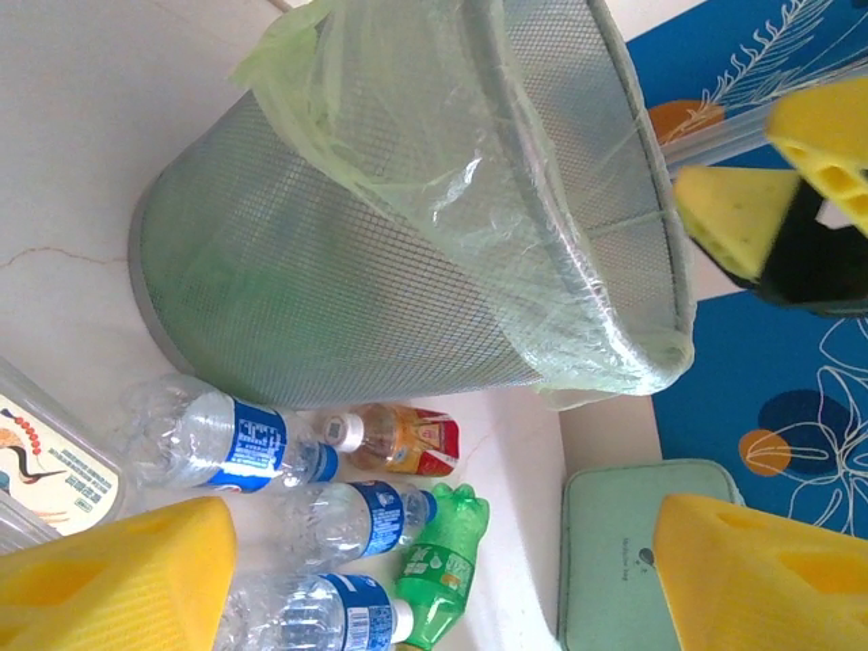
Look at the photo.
from the fingertips to the blue label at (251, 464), what's the x, y, z offset in m? axes are x right, y forward, z up. (-0.110, 0.221, -0.048)
Measured from the camera, what are the coordinates of the green bottle along x right, y forward, z up? Please use m. (0.001, 0.433, -0.208)
